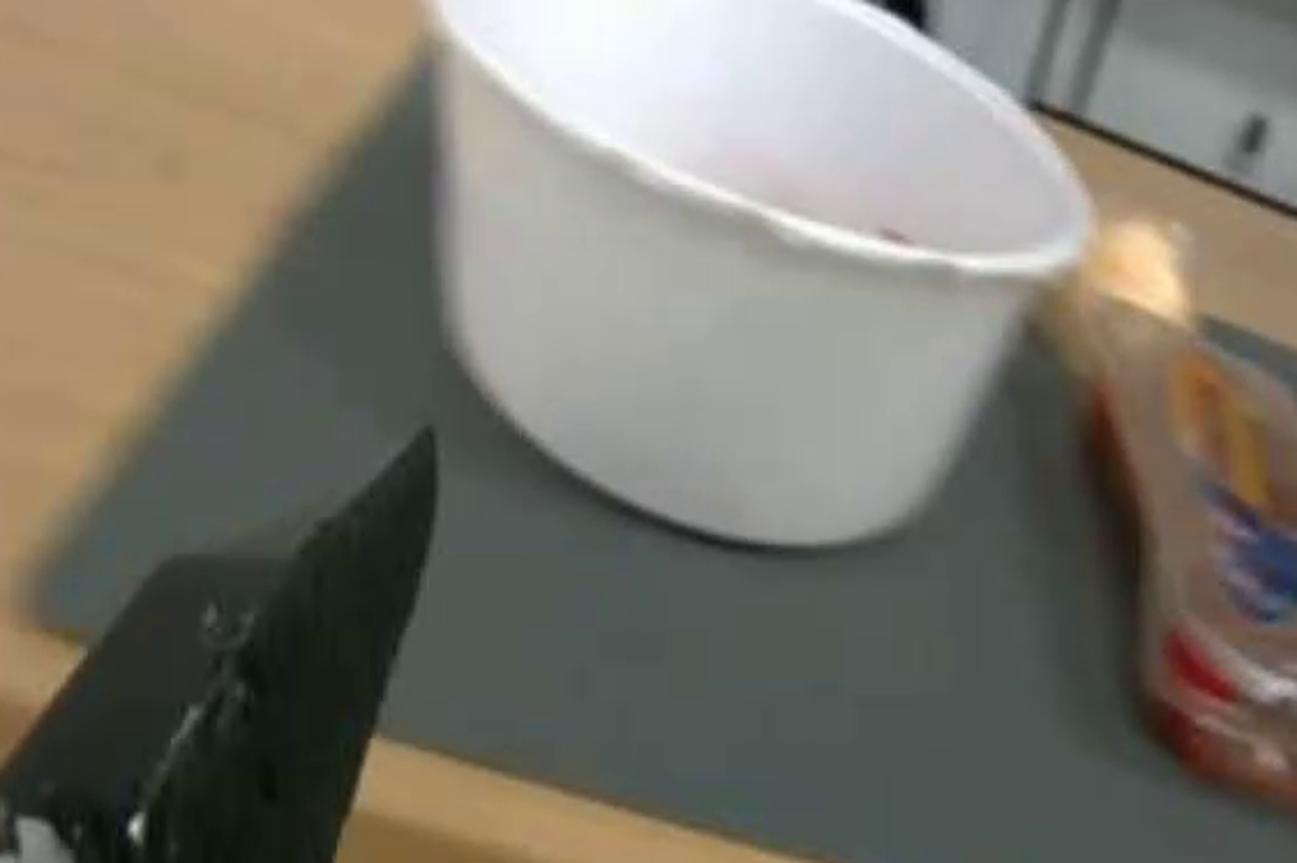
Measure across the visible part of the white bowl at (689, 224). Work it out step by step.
Real size ≈ 17.8 cm
Edge pixels: (441, 100), (992, 375)
Size in pixels = √((992 − 441)² + (375 − 100)²) = 616 px
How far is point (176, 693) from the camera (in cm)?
8.2
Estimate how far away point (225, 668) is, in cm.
8.5
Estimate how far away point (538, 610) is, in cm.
30.8
